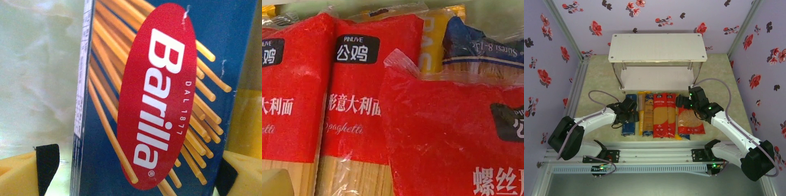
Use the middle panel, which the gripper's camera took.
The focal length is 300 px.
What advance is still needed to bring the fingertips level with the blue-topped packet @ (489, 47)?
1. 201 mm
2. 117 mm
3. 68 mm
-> 2
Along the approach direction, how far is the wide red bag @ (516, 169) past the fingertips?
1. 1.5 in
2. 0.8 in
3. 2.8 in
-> 1
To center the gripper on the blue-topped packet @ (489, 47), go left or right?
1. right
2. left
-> 1
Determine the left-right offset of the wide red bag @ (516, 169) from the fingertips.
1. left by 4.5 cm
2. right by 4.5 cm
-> 2
